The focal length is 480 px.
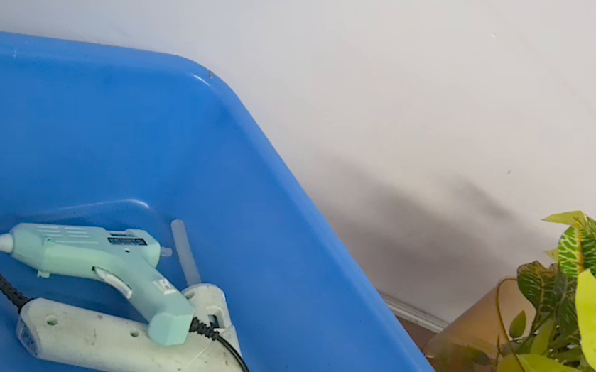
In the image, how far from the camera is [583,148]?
1.551ft

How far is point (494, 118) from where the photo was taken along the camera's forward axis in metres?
0.449

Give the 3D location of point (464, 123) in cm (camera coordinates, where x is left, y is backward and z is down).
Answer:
(-15.5, -45.1, -5.0)

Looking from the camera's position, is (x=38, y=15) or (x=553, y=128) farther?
(x=553, y=128)

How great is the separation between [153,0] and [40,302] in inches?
8.47

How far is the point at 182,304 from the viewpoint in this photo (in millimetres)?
319

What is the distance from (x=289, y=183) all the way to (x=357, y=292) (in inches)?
3.66

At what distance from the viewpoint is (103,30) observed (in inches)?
15.25

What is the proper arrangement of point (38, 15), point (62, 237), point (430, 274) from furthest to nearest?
point (430, 274)
point (38, 15)
point (62, 237)

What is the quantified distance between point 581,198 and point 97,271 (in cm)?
48.5

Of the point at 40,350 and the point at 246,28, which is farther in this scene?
the point at 246,28

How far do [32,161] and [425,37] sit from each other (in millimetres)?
306

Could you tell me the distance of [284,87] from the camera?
0.424m

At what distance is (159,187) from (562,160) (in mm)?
393

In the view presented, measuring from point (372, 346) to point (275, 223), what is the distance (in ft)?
0.369

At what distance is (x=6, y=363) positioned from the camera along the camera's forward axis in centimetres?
28.3

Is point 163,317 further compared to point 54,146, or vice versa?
point 54,146

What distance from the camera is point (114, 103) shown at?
0.354 m

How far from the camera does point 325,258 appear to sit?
34.7cm

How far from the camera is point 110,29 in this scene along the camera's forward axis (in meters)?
0.386

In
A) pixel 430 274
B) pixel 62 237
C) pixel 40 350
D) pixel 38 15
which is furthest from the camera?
pixel 430 274

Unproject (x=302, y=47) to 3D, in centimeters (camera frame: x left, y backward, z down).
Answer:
(-0.5, -40.2, -9.9)

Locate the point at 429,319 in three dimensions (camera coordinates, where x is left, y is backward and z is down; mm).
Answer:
(-179, -625, 173)
